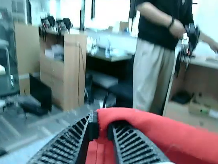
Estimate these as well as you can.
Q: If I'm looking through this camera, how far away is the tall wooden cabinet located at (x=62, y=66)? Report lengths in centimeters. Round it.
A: Maybe 197cm.
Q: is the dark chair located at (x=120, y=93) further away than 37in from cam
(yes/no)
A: yes
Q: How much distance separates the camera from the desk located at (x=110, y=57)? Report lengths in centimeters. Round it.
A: Close to 195cm.
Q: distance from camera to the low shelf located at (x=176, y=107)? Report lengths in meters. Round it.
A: Approximately 1.09m.
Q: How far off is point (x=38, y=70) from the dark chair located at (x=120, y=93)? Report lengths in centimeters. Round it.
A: Best guess: 123cm.
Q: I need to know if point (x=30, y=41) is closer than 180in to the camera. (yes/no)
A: yes
